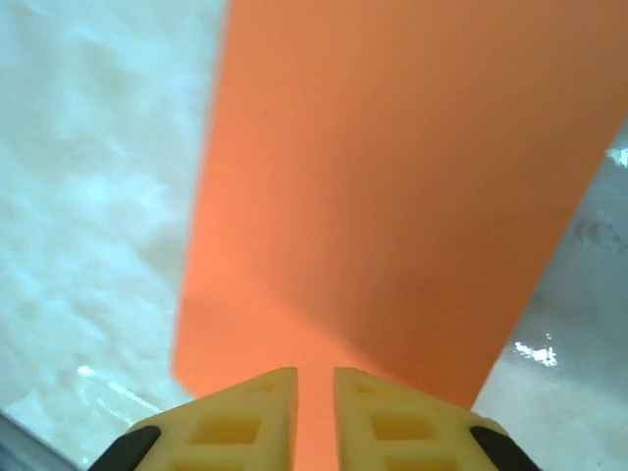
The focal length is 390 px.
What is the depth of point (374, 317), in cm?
11.1
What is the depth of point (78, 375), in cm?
19.5
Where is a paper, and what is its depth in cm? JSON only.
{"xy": [392, 177], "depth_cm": 9.7}
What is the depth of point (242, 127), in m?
0.11
